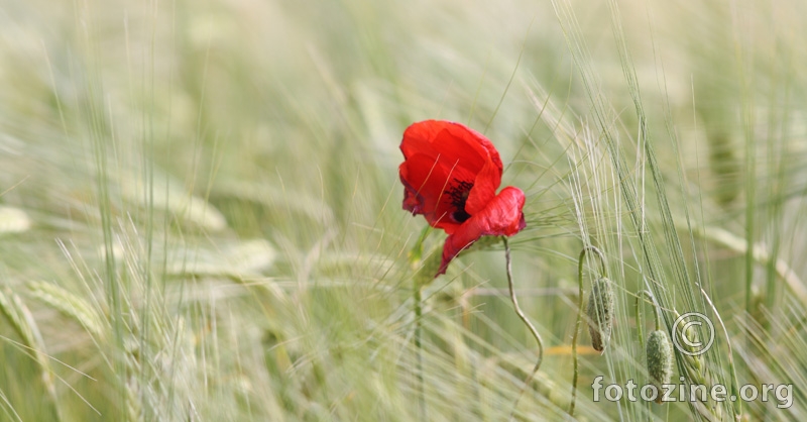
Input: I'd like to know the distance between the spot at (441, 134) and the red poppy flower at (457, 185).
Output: 2.2 centimetres
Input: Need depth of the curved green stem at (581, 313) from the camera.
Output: 38.4 centimetres
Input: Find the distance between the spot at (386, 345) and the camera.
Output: 40.9 centimetres
